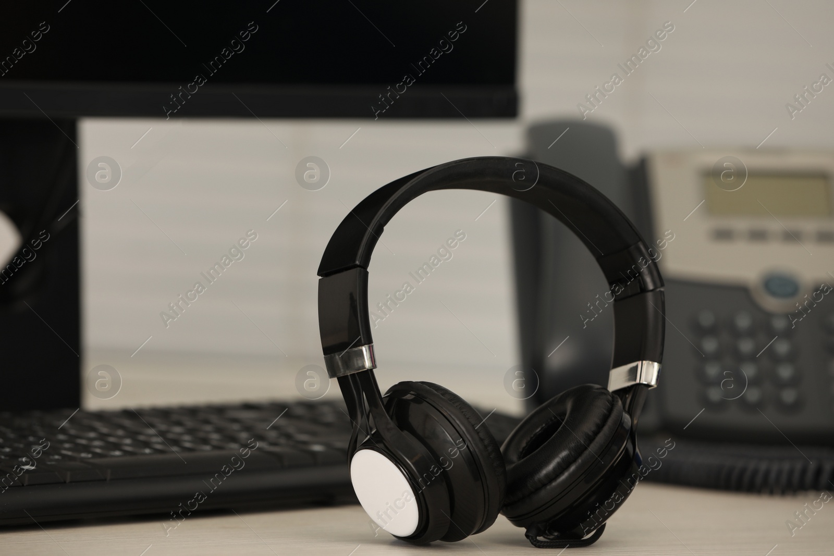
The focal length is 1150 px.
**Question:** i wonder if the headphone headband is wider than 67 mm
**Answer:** Yes.

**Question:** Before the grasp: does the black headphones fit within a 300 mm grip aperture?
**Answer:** Yes.

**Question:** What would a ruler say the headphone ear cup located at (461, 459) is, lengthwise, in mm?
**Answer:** 73 mm.

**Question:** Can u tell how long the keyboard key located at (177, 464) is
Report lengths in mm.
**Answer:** 94 mm.

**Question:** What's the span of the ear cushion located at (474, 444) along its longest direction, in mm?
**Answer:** 69 mm.

